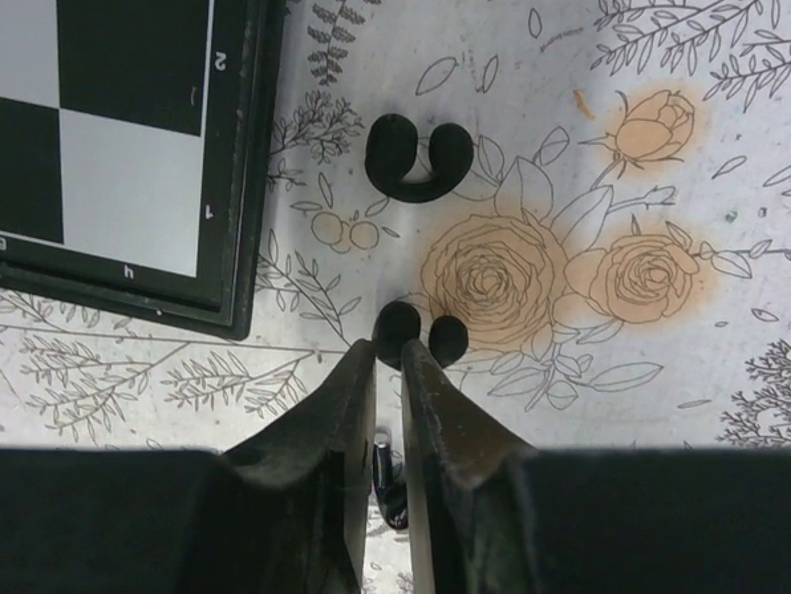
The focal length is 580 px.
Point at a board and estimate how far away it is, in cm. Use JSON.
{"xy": [51, 83], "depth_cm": 13.3}
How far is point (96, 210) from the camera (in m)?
0.144
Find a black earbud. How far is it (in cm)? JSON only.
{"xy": [394, 138], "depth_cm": 13.8}
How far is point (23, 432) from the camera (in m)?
0.201
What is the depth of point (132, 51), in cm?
12.9
